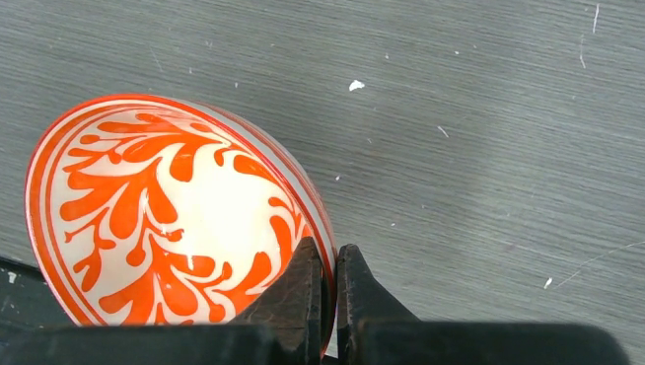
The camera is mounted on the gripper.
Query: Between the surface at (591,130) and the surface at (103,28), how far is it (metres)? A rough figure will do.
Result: Around 0.34 metres, point to point.
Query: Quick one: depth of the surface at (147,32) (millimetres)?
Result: 307 millimetres from the camera.
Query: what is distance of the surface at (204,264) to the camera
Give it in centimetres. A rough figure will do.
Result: The depth is 19 centimetres.
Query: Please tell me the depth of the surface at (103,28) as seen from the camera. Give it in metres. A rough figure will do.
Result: 0.31 metres from the camera.
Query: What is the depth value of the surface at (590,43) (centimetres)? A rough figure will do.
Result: Depth: 26 centimetres.
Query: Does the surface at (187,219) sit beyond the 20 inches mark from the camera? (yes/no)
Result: No.
